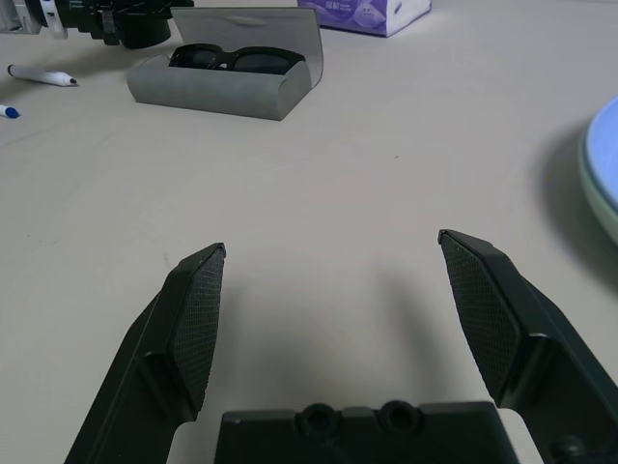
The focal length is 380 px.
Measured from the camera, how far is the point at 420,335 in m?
0.151

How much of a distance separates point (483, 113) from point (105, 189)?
0.270 metres

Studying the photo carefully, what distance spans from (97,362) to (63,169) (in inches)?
7.17

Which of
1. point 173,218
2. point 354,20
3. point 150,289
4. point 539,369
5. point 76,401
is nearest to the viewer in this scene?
point 539,369

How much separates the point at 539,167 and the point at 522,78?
0.408ft

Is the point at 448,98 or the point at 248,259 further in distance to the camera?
the point at 448,98

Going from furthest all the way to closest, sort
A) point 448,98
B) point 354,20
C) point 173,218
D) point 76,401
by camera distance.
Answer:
1. point 354,20
2. point 448,98
3. point 173,218
4. point 76,401

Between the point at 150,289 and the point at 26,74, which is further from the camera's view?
the point at 26,74

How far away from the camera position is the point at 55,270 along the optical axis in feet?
0.660

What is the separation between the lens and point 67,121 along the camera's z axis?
1.099ft

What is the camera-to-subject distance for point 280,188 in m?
0.233

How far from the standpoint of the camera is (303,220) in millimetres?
210

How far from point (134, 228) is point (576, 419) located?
216 millimetres

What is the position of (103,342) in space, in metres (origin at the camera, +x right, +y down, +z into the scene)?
(-0.088, 0.049, 0.164)

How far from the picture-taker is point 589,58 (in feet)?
1.036

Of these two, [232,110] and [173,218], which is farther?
[232,110]

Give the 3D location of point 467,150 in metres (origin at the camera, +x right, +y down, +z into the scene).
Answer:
(0.105, -0.052, 0.242)

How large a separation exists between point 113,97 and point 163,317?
349 millimetres

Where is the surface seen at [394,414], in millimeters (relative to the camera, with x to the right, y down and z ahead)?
(15, 30, 62)

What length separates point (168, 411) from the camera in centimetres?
8.4

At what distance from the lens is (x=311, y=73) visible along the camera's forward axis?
1.104 ft

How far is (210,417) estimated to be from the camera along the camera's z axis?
0.136m

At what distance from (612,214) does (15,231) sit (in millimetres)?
319
